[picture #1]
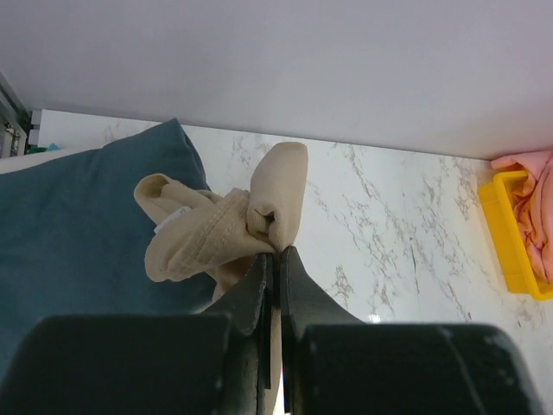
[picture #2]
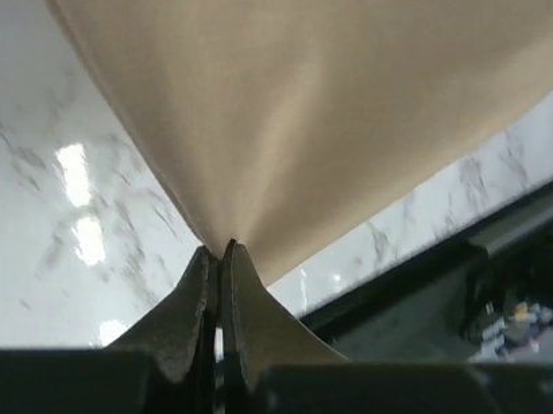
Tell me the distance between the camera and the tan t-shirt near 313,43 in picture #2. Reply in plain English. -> It's about 18.6 centimeters away.
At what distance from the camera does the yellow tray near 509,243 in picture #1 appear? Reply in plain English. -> The yellow tray near 509,243 in picture #1 sits about 64.6 centimeters away.
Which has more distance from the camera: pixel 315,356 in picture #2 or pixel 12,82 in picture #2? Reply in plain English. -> Farther: pixel 12,82 in picture #2
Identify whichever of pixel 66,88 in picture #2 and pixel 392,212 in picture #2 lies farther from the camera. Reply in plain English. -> It would be pixel 392,212 in picture #2.
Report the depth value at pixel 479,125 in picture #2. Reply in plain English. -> 19.8 centimeters.
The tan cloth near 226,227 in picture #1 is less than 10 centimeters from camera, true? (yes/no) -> no
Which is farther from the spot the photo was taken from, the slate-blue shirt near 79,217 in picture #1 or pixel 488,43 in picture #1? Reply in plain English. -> Pixel 488,43 in picture #1 is more distant.
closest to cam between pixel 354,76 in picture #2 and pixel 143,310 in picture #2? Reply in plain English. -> Pixel 354,76 in picture #2 sits closer.
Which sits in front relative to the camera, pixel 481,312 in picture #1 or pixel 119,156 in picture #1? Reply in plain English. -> The nearer one is pixel 119,156 in picture #1.
